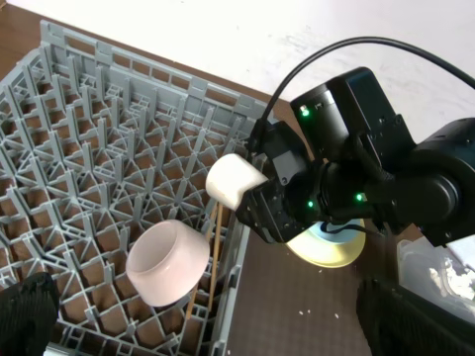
Planning a pinch grasp on the cup near (167, 258): how wide is it? Roughly is fine.
Answer: about 11 cm
Which is closer to the camera if you compare the grey dish rack near (75, 159) and the cup near (167, 258)?
Answer: the cup
